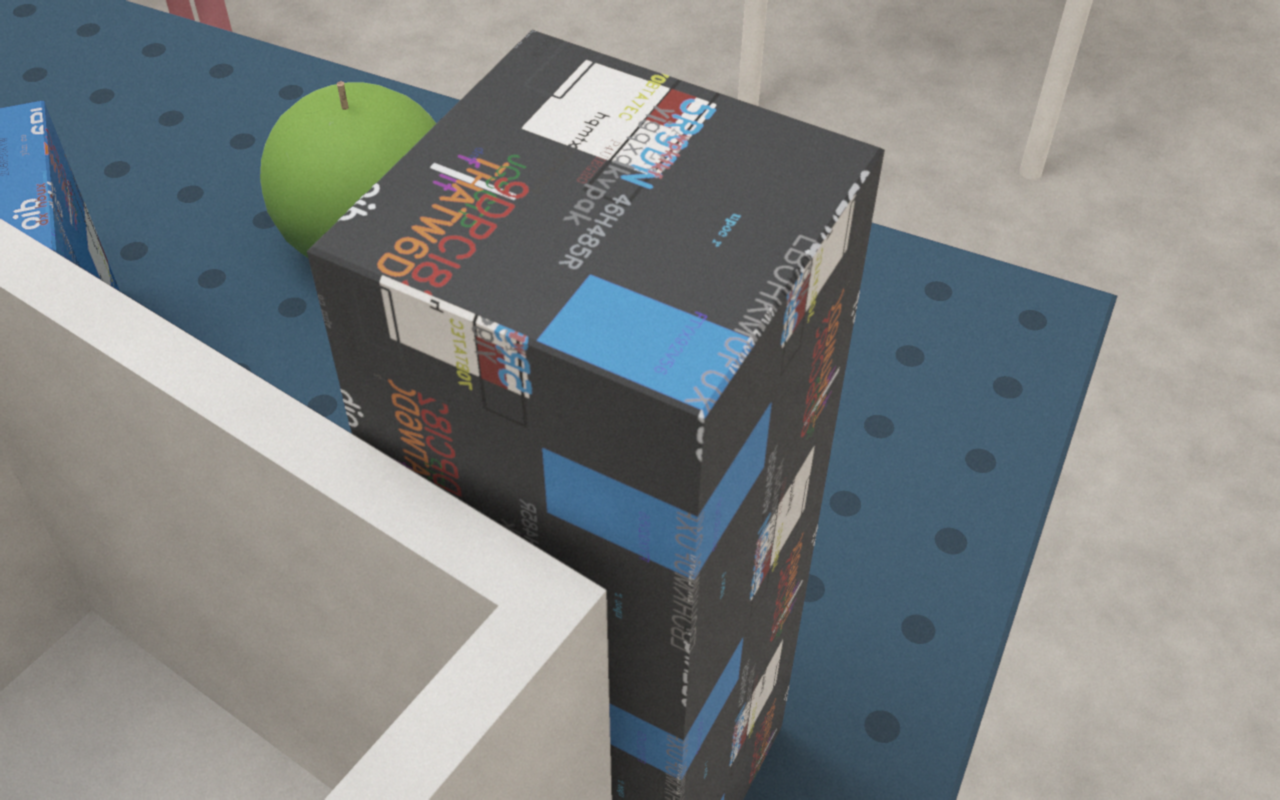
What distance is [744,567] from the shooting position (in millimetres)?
266

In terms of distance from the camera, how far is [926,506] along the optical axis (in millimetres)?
453

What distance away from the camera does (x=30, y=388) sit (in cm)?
31.1

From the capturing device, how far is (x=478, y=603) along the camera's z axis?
9.26 inches

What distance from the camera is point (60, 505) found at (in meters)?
0.362

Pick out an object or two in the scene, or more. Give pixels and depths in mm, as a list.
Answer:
- box (622, 368): 205 mm

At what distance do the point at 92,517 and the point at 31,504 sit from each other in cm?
4.1

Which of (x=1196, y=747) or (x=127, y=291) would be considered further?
(x=1196, y=747)

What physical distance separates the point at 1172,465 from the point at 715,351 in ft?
4.575

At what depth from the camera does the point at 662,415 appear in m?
0.204

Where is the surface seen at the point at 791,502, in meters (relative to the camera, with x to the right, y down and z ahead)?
(0.031, 0.021, 0.284)

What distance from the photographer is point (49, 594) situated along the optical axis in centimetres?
40.3

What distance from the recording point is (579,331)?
0.209 meters

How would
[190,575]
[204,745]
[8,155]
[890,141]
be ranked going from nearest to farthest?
[190,575] < [204,745] < [8,155] < [890,141]

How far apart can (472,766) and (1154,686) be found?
4.030 ft

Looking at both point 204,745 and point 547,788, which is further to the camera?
point 204,745

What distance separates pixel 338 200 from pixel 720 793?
24.4 cm

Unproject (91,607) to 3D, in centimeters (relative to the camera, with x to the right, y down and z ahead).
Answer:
(-16.6, 6.3, 42.0)
